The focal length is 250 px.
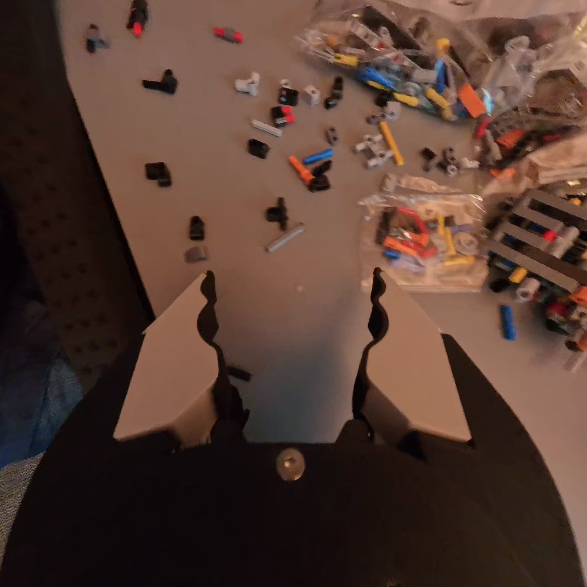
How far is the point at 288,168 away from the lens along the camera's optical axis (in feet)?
0.61

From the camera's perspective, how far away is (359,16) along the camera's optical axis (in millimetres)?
206

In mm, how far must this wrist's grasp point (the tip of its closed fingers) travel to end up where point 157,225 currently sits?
102

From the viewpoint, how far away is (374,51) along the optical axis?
0.638 ft

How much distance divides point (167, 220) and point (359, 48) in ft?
0.69

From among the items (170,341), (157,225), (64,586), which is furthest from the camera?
(157,225)

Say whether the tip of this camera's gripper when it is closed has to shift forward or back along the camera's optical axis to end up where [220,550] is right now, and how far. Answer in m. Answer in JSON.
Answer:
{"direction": "back", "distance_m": 0.113}

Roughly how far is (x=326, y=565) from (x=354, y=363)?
0.13 meters

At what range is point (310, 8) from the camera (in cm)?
22.2

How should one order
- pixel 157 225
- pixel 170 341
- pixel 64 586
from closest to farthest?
pixel 64 586 → pixel 170 341 → pixel 157 225

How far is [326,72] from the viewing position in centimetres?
20.8

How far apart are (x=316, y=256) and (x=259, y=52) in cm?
18.7

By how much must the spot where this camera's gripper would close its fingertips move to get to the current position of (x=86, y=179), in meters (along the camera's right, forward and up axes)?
(-0.157, 0.034, 0.072)

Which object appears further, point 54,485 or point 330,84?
point 330,84

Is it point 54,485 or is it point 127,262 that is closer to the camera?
point 54,485

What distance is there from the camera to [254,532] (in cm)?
4.1

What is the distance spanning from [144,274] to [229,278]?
0.183 ft

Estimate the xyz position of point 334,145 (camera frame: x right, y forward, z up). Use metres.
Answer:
(0.032, 0.193, 0.116)

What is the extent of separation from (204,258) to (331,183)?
10.9cm

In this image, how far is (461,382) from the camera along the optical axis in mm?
71

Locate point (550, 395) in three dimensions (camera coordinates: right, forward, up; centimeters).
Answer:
(16.9, 16.2, -6.7)

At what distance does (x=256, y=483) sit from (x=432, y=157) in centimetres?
23.4

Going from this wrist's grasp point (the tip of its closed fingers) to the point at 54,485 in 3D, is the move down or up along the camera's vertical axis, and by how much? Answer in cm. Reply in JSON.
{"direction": "down", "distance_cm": 5.3}

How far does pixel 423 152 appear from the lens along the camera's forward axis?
19.4cm

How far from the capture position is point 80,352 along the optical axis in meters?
0.19

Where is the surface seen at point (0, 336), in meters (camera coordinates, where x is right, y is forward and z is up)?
(-0.266, 0.224, -0.039)

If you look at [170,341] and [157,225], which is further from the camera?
[157,225]
